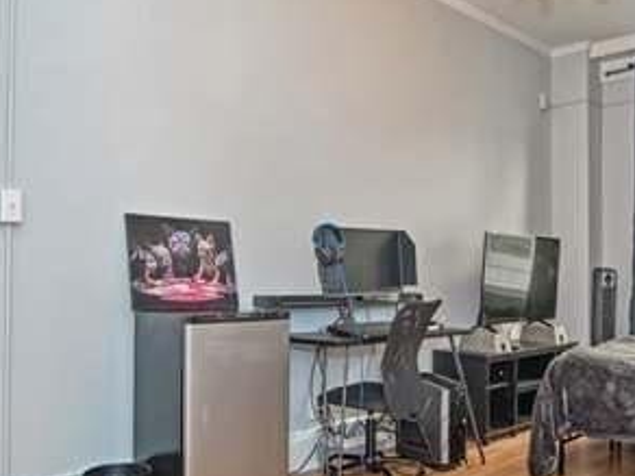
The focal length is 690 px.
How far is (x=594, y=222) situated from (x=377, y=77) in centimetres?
249

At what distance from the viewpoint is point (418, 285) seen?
4.41 meters

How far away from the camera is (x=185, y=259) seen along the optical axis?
124 inches

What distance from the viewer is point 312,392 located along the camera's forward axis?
372 cm

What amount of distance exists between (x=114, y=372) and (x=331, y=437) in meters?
1.15

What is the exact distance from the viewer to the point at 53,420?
278 cm

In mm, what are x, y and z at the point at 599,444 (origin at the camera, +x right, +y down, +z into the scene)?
(1694, 1242, 4027)

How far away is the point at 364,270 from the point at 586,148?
2.67m

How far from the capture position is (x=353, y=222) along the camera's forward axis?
4.01 metres

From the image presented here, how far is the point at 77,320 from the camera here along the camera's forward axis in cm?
287

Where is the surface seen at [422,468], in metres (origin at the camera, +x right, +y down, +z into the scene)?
(0.55, 1.19, 3.52)

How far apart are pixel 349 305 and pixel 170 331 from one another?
3.81ft

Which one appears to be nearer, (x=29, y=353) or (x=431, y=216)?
(x=29, y=353)

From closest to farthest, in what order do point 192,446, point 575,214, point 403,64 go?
point 192,446 < point 403,64 < point 575,214

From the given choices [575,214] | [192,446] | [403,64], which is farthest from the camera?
[575,214]

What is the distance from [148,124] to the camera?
10.2 feet

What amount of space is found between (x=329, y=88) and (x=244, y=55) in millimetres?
600

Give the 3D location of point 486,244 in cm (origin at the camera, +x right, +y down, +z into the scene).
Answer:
(113, 5, 456)

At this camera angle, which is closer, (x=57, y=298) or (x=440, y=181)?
(x=57, y=298)

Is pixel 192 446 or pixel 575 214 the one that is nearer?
pixel 192 446

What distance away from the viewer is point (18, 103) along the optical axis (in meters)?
2.75

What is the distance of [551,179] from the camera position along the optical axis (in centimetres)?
566

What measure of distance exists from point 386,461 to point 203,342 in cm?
155
